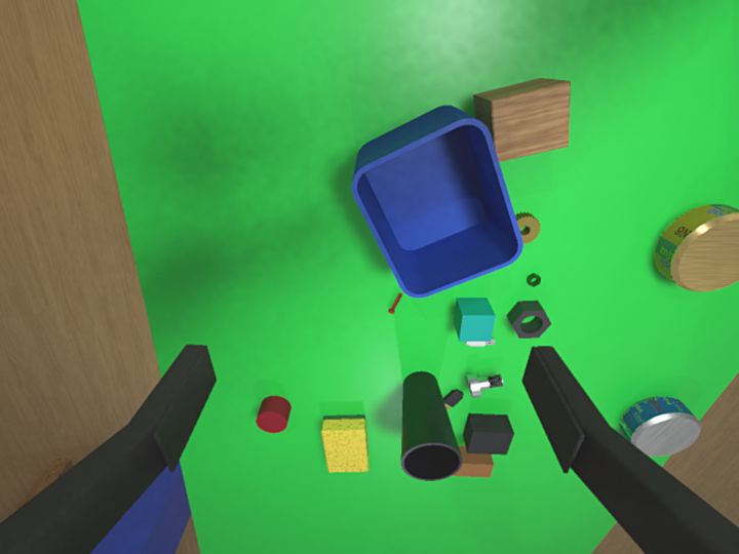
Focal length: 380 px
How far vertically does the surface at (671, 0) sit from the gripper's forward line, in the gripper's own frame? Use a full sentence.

In the wrist view, the vertical jog that puts the tool tip in line with the surface at (671, 0) is 0.114 meters up.

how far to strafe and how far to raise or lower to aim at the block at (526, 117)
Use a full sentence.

Centering the claw on the block at (526, 117) means moving it 0.116 meters right and 0.038 meters up.

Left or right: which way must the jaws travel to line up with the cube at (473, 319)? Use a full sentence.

For alignment with the cube at (473, 319), the direction of travel is right.

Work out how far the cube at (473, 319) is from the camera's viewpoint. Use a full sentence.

Seen from the camera, the cube at (473, 319) lies at a depth of 0.400 meters.

